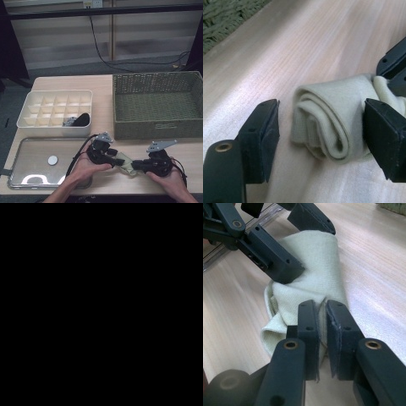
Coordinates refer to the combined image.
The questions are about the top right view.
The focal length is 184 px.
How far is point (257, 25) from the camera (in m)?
0.14
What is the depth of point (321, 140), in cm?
8.5
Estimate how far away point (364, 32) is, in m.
0.18
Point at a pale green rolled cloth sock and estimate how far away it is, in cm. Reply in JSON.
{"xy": [331, 123], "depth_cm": 8.4}
